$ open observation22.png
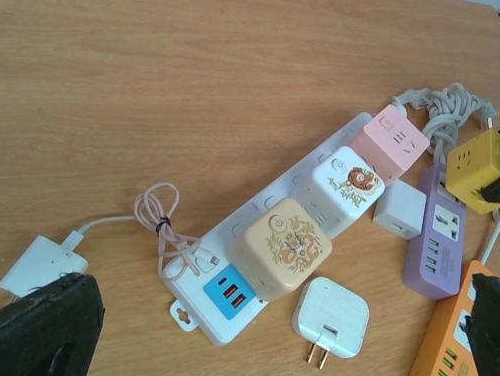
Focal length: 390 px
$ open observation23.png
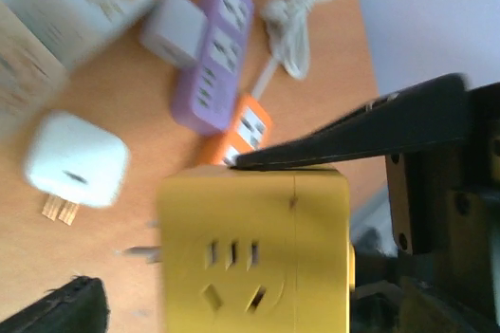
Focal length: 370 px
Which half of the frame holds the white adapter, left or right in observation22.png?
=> right
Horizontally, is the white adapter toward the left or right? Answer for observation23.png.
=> left
